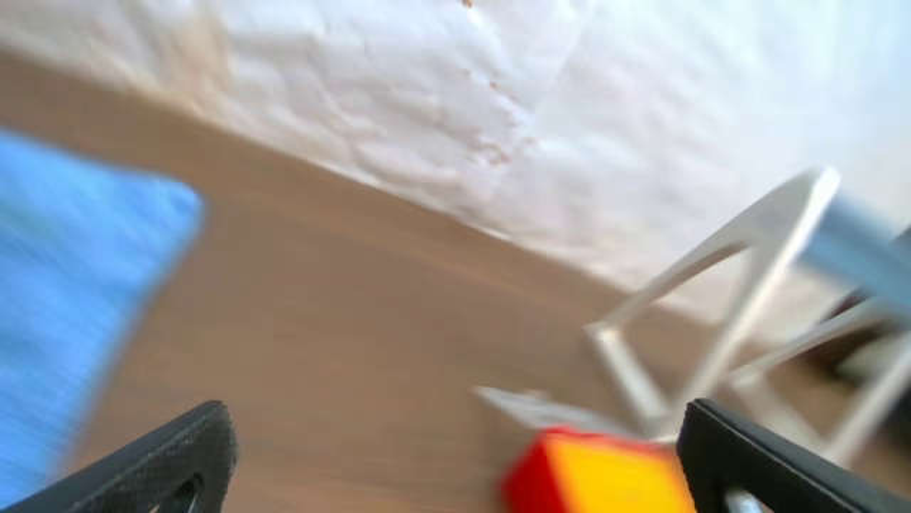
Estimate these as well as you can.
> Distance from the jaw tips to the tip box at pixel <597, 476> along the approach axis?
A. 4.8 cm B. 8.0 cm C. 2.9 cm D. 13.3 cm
D.
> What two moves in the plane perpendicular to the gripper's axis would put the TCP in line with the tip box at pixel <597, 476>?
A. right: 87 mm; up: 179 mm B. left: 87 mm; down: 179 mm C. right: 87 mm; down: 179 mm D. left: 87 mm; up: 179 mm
C.
